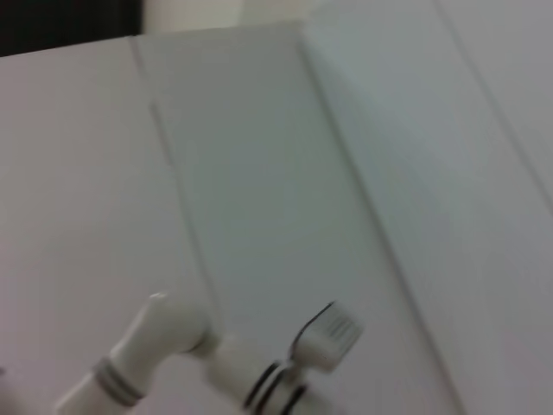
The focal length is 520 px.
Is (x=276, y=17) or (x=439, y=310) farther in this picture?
(x=276, y=17)

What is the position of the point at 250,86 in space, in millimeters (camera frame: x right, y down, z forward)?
(-74, -279, 1197)

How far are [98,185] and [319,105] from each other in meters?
0.523

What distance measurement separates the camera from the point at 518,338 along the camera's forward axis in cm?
82.5

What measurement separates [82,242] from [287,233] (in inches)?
15.53

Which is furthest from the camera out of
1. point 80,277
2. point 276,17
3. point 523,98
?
point 276,17

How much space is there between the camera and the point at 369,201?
112.6 cm

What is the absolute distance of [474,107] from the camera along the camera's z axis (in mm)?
816

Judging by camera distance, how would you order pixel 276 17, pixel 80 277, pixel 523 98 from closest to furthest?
pixel 523 98, pixel 80 277, pixel 276 17

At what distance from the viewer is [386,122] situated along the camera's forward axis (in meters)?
1.020

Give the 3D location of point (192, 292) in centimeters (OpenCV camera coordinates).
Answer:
(-17.0, 15.8, 98.9)

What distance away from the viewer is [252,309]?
1.002 metres

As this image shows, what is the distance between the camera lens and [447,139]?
34.72 inches

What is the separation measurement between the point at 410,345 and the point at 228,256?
40.0 centimetres

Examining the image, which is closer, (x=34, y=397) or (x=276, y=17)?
(x=34, y=397)

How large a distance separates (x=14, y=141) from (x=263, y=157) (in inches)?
19.28

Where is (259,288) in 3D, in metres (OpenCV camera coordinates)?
(-0.044, 0.155, 1.022)

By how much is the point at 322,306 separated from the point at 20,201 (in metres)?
0.605

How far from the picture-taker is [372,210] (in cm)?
112.2

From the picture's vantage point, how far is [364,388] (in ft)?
3.240

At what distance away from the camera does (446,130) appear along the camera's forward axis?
880 mm

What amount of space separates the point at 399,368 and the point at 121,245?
0.582 m

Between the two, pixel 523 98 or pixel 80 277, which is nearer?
pixel 523 98
